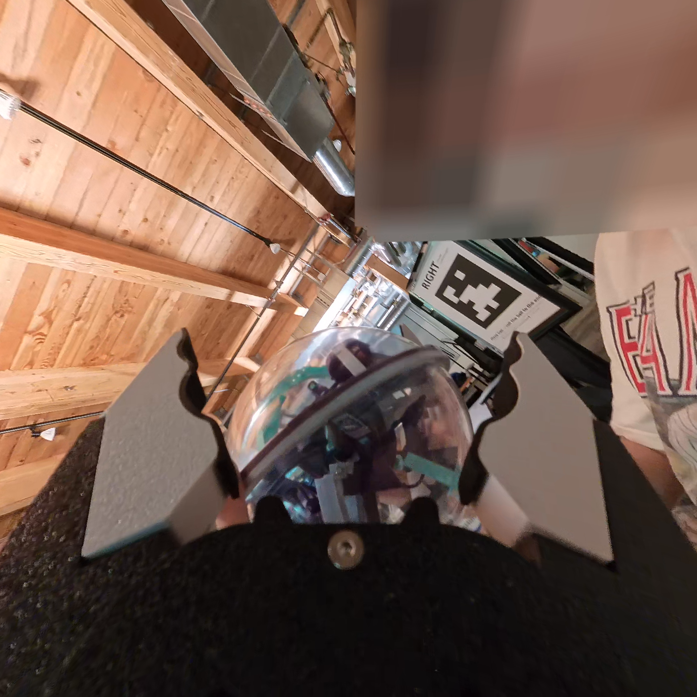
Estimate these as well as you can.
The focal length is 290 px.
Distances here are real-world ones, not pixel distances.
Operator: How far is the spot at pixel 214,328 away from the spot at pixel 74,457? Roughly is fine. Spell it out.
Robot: Thirteen feet
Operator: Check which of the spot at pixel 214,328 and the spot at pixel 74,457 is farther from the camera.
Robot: The spot at pixel 214,328
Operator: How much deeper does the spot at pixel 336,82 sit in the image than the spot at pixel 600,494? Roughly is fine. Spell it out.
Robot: Nine feet
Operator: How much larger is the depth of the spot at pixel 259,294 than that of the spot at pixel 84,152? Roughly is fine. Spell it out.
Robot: Six feet
